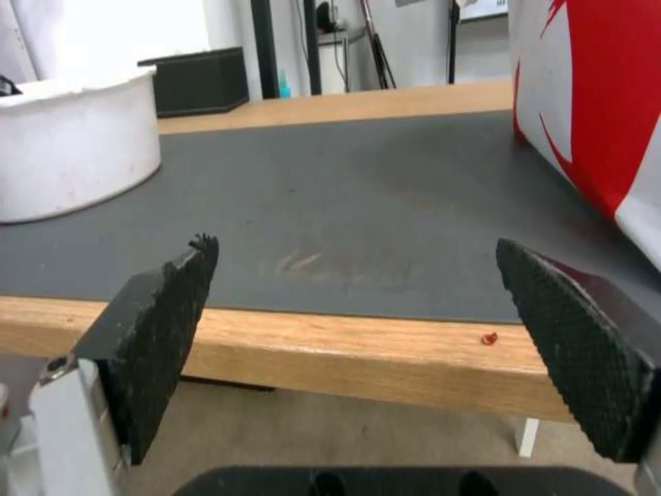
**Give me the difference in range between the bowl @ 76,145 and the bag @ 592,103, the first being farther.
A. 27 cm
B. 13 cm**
B. 13 cm

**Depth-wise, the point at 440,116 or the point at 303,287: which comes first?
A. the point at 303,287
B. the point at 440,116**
A. the point at 303,287

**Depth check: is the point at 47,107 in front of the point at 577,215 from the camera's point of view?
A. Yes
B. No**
B. No

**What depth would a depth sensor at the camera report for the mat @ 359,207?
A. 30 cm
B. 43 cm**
A. 30 cm

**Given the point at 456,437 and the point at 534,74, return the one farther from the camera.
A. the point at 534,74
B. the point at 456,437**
B. the point at 456,437

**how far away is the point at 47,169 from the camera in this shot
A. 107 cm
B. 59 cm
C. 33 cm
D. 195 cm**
C. 33 cm

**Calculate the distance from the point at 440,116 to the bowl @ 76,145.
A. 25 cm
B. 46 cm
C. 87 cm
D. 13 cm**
B. 46 cm

